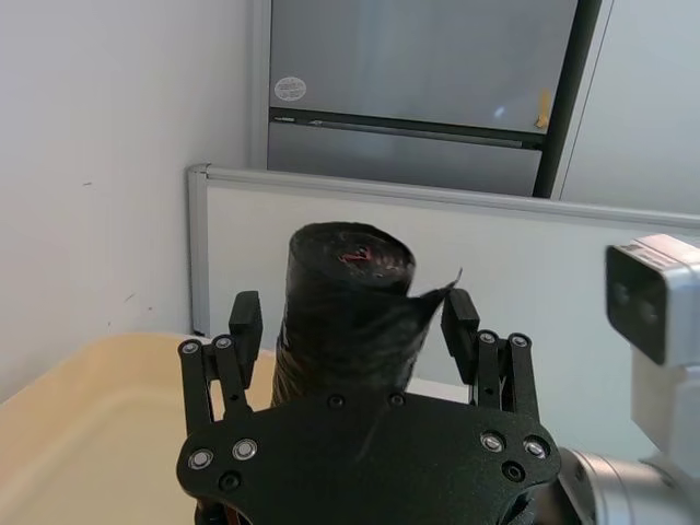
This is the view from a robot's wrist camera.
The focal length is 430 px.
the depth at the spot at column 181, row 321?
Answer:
Its depth is about 0.766 m.
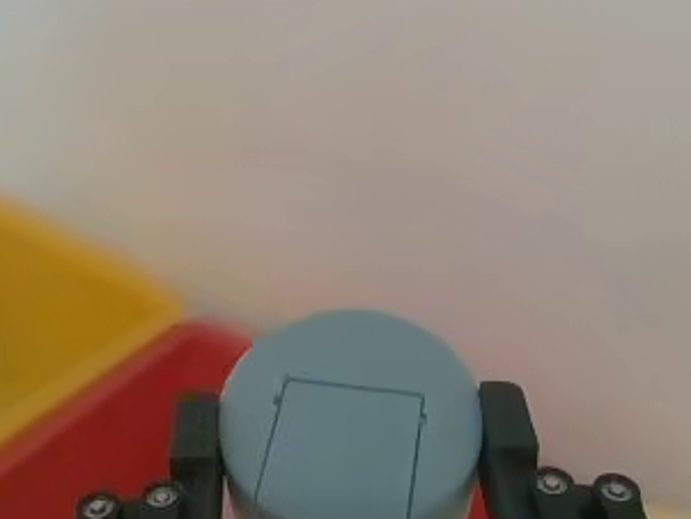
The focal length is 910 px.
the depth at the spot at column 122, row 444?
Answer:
Its depth is about 0.343 m.
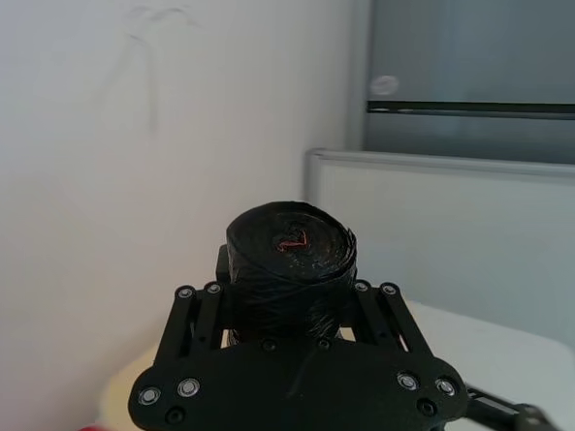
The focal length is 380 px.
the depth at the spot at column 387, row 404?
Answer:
Its depth is about 0.103 m.
